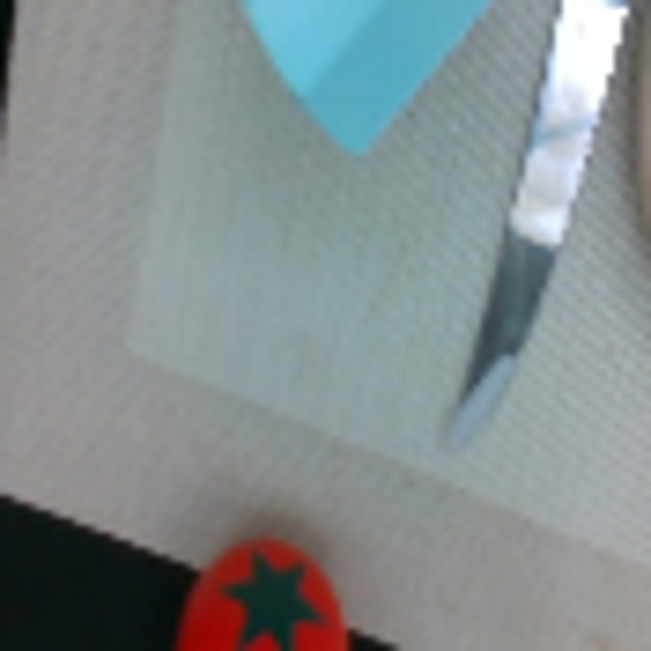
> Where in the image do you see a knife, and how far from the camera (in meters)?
[565, 114], 0.23m
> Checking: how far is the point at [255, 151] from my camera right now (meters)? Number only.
0.25
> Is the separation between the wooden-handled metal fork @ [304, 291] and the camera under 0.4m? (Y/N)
No wooden-handled metal fork visible.
